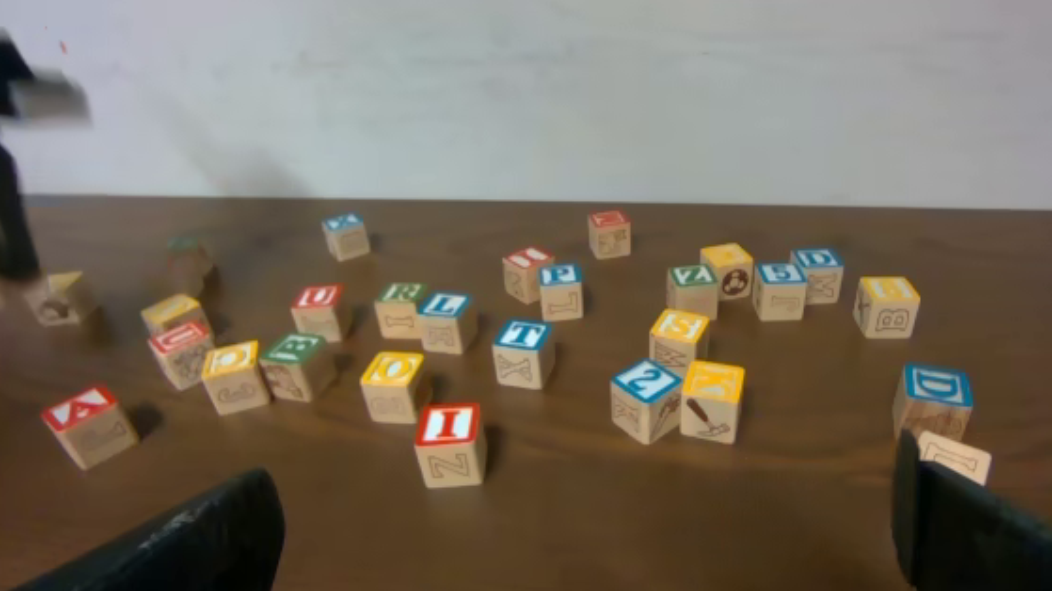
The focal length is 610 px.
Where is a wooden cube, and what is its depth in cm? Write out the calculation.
Location: (89, 426)
Opposite edges: (74, 398), (106, 457)
Size in pixels = sqrt((106 - 74)^2 + (457 - 398)^2) = 67 px
Physical size: about 3.8 cm
Depth = focal length * physical size / size in pixels = 610 * 3.8 / 67 = 34.6 cm
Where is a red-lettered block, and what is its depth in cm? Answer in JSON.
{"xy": [318, 307], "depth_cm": 41.4}
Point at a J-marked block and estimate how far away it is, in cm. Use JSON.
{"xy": [934, 399], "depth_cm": 30.9}
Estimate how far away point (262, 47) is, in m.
0.605
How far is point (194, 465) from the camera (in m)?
0.335
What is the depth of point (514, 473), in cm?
31.7
